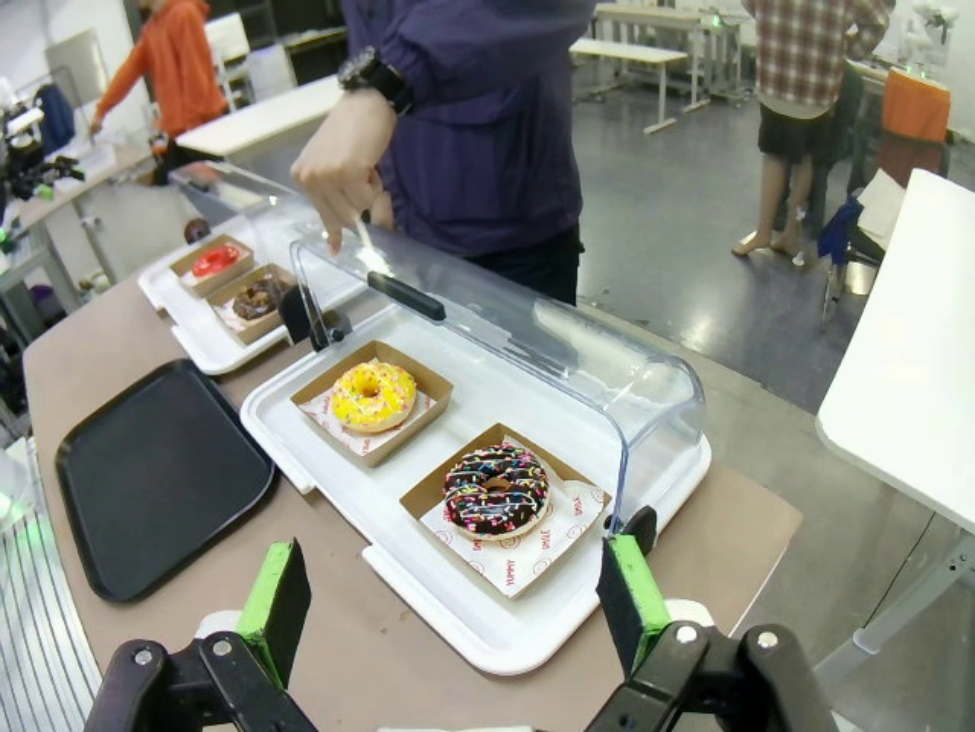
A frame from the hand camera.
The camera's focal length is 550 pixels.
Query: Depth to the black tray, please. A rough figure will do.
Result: About 576 millimeters.
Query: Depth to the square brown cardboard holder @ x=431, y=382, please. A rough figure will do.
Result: About 604 millimeters.
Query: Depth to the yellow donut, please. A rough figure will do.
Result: About 611 millimeters.
